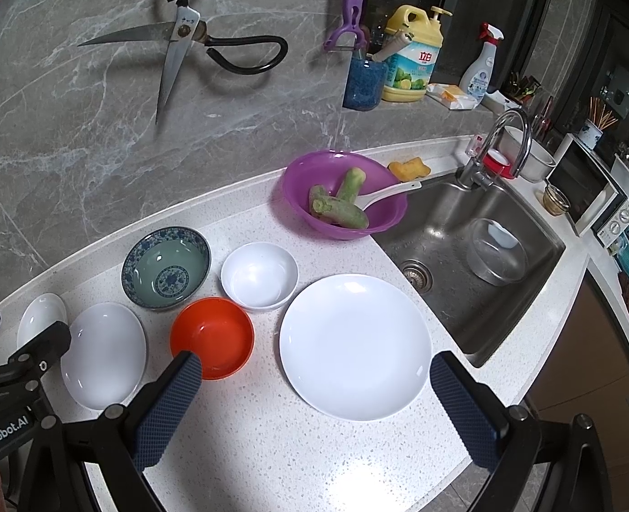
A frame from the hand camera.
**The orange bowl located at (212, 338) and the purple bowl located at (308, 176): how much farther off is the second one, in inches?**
about 6.5 inches

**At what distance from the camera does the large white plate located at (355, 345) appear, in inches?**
about 14.9 inches

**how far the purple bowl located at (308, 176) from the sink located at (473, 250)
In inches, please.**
about 26.3 inches

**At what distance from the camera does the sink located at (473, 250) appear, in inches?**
about 33.2 inches

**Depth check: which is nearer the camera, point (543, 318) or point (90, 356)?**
point (90, 356)

